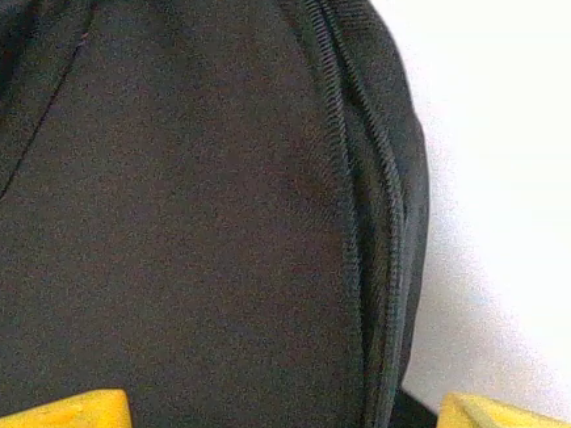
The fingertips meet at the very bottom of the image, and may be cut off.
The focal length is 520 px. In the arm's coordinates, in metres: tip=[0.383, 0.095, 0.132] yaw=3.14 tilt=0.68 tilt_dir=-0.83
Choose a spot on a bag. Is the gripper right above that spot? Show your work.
Bag: pixel (143, 180)
Where the gripper would land: (435, 323)
Gap right in the picture ~ -0.104 m
Gap up in the picture ~ 0.056 m
Picture right, in the arm's axes = (cos(yaw), sin(yaw)) = (cos(3.14), sin(3.14)) = (-1.000, 0.002)
Picture up, in the arm's axes = (-sin(yaw), cos(yaw)) = (-0.002, -1.000)
Move = gap right * picture right + gap up * picture up = -0.104 * (-1.000, 0.002) + 0.056 * (-0.002, -1.000) = (0.104, -0.056) m
Target = tip + move = (0.383, 0.095) + (0.104, -0.056) = (0.487, 0.039) m
Distance to move = sqrt(0.104**2 + (-0.056)**2) = 0.118 m
Lined up (within 0.02 m)? 0.118 >= 0.02, so no
